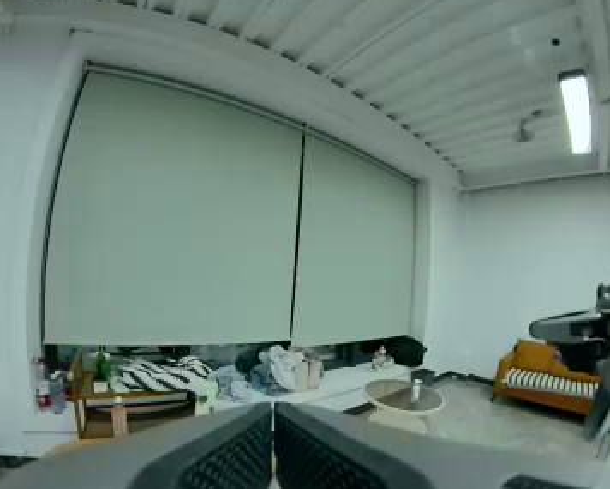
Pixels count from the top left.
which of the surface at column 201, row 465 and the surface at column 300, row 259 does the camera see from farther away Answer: surface at column 300, row 259
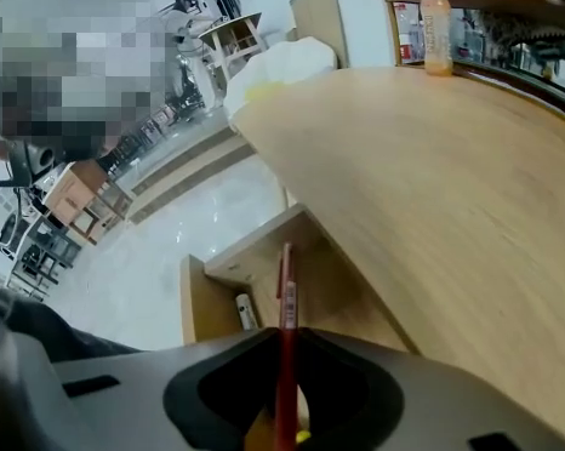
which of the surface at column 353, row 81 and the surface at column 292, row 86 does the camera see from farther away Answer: surface at column 292, row 86
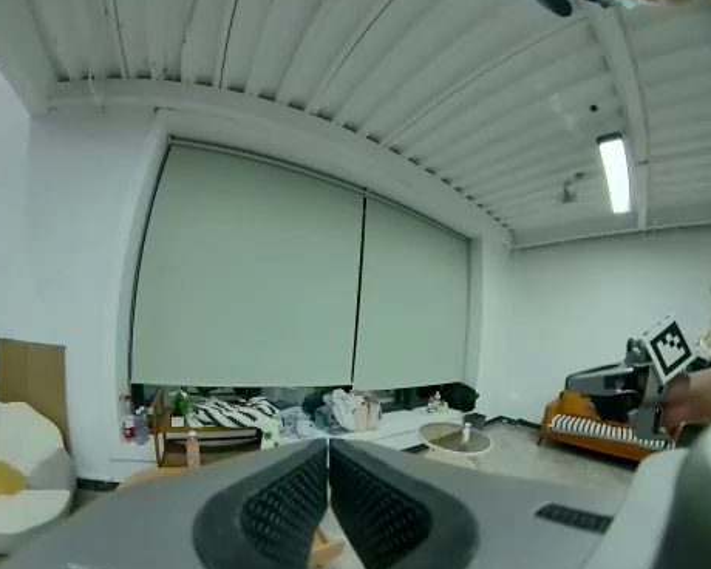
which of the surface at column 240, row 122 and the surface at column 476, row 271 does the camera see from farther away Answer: surface at column 476, row 271
